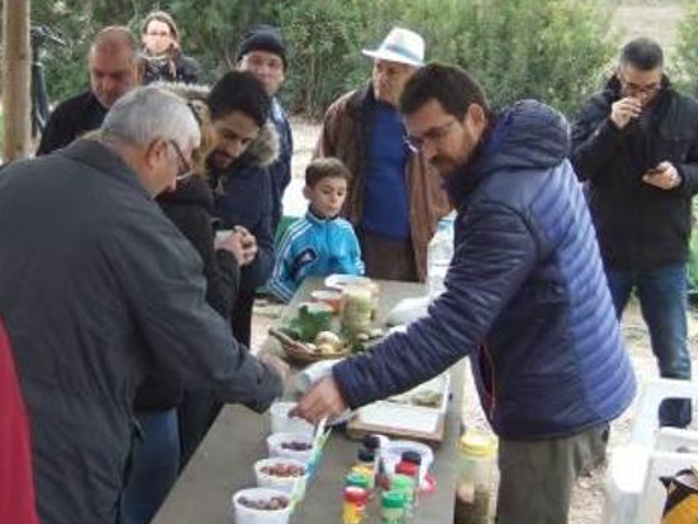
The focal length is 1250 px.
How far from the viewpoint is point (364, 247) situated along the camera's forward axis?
5.46m

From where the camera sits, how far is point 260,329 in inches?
292

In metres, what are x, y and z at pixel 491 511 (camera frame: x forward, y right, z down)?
(4.94, 0.55, 0.96)

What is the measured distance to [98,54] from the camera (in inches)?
174

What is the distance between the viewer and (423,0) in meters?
17.0

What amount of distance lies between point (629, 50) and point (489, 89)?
36.4ft

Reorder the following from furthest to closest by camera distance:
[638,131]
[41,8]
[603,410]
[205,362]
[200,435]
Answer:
[41,8], [638,131], [200,435], [603,410], [205,362]

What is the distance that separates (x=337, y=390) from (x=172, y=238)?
2.14 ft

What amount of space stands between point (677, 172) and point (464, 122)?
98.7 inches

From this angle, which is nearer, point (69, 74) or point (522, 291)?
point (522, 291)

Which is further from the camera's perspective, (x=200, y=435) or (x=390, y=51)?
(x=390, y=51)

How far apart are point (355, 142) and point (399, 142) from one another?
7.9 inches

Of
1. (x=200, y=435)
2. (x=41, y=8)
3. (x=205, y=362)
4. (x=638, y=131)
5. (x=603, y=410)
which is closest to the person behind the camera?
(x=205, y=362)

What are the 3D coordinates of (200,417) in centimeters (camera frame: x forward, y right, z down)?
(399, -47, 50)

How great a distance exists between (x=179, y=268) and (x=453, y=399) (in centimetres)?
130

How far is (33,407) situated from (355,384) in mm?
820

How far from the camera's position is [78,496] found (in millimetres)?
2503

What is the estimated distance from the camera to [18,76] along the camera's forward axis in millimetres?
5008

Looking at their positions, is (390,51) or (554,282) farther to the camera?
(390,51)

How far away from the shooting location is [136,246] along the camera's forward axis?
2.46m

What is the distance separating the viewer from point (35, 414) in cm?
245

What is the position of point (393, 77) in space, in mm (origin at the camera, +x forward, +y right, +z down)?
(5299, 186, -777)

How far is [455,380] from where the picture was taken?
152 inches
